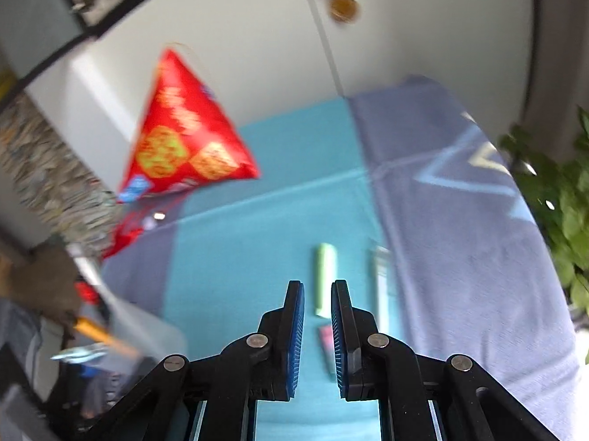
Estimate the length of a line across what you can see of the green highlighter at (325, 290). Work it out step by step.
True size ≈ 6.5 cm
Opposite edges: (325, 317), (327, 243)
Size in the image = √((327 − 325)² + (317 − 243)²) = 74 px
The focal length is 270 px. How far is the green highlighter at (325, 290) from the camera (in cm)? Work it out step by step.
Distance from the camera = focal length × true size / size in the image = 270 × 6.5 / 74 = 23.7 cm
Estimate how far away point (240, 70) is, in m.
0.53
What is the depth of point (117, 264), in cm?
33.4
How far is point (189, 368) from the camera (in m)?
0.06
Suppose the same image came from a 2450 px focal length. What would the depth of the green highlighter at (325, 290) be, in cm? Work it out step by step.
Distance from the camera = focal length × true size / size in the image = 2450 × 6.5 / 74 = 215.2 cm
